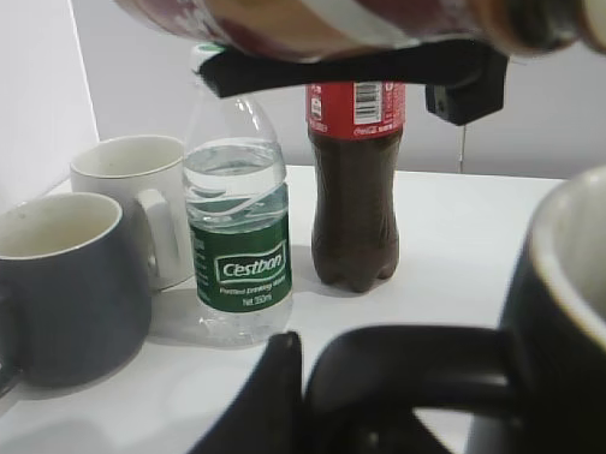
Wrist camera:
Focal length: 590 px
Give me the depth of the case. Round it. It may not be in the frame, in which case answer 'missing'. missing
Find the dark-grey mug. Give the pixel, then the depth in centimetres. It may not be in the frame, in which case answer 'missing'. (51, 288), 30 cm
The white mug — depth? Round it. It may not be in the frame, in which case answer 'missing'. The depth is 38 cm.
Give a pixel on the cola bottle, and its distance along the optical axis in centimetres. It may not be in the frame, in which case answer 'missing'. (352, 180), 38 cm
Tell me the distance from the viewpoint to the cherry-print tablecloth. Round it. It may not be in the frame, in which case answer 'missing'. missing
